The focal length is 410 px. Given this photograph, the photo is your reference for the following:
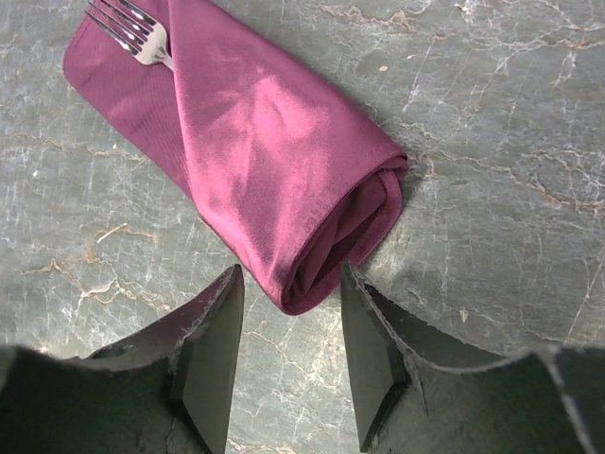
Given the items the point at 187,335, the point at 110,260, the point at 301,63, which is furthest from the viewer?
the point at 110,260

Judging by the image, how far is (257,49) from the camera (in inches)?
7.77

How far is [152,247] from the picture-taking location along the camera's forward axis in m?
0.25

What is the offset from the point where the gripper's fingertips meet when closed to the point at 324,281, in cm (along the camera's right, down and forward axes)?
(1.4, 0.6, 2.6)

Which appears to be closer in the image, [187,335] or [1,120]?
[187,335]

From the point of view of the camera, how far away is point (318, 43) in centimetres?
19.9

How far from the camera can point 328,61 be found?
195mm

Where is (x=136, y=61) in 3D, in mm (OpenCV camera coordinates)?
(-105, -105, 256)

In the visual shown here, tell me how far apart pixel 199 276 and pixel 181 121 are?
8.4 cm

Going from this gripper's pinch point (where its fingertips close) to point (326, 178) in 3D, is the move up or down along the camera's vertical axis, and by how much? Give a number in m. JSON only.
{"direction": "up", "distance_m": 0.036}

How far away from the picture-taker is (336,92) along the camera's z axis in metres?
0.18

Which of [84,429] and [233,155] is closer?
[84,429]

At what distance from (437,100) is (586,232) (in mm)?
73

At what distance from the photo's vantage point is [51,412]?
0.120ft

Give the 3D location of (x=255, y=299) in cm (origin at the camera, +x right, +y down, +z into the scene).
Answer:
(-2.4, 3.6, 20.5)

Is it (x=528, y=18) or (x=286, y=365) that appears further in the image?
(x=286, y=365)

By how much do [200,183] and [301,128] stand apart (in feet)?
0.19

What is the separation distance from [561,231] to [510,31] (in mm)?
77

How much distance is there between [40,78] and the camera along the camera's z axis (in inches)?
13.33

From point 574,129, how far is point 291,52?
13.0 centimetres

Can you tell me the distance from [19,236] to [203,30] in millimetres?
246

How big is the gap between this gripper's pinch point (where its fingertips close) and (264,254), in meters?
0.03

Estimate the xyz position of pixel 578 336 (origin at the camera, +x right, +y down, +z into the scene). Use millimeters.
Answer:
(92, 36, 136)

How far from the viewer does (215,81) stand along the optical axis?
202mm

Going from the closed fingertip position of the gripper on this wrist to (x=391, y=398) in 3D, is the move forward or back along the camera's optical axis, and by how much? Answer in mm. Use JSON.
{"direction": "back", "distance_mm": 82}

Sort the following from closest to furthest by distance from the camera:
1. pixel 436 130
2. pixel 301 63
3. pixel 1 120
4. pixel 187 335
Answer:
pixel 187 335 → pixel 436 130 → pixel 301 63 → pixel 1 120

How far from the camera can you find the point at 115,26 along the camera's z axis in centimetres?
26.0
